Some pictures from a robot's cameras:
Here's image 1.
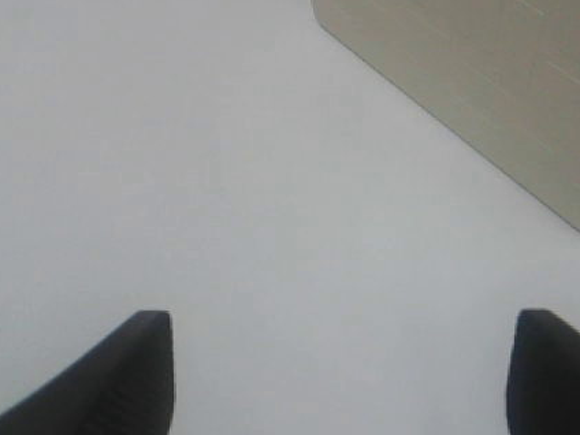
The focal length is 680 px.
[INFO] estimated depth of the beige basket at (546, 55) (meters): 0.34
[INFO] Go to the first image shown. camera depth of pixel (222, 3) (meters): 0.58
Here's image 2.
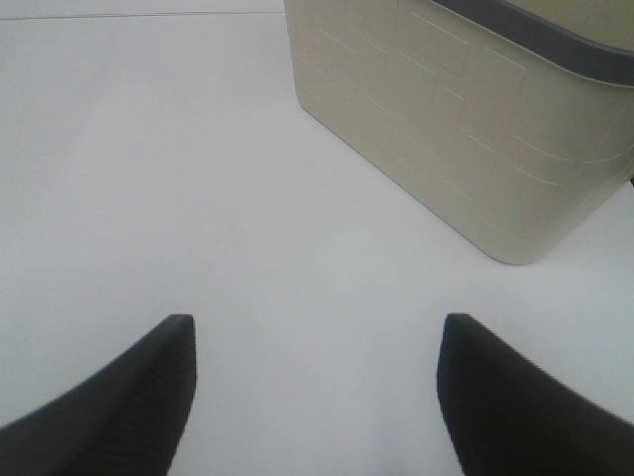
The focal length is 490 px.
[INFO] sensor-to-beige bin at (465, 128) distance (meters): 0.36
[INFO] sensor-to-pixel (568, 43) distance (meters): 0.26
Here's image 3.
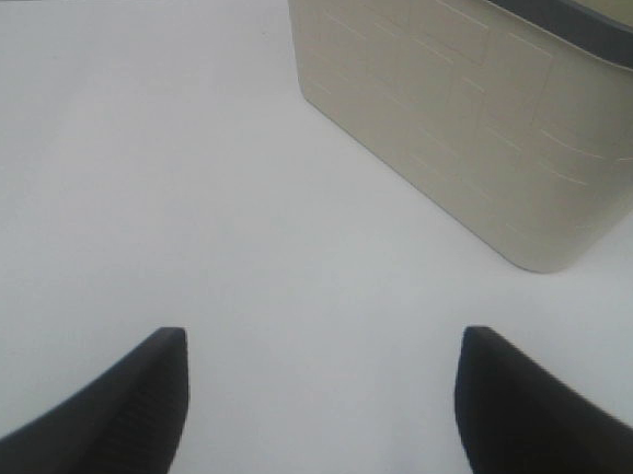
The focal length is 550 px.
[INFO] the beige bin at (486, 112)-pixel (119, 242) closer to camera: beige bin at (486, 112)
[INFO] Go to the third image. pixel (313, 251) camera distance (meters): 0.44
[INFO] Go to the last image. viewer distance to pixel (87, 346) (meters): 0.39
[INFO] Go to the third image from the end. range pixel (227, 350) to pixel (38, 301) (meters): 0.12
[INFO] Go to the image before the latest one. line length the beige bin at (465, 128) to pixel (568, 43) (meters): 0.10
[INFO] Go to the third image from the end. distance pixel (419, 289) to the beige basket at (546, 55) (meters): 0.15
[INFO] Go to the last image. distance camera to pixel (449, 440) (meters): 0.34
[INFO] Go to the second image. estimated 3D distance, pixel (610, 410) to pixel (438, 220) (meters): 0.19
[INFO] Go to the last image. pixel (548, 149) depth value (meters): 0.32
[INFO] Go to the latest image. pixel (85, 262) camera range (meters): 0.44
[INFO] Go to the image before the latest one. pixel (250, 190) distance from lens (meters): 0.48
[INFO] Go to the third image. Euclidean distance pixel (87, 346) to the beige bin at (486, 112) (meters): 0.31
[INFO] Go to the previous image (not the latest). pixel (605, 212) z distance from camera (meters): 0.45
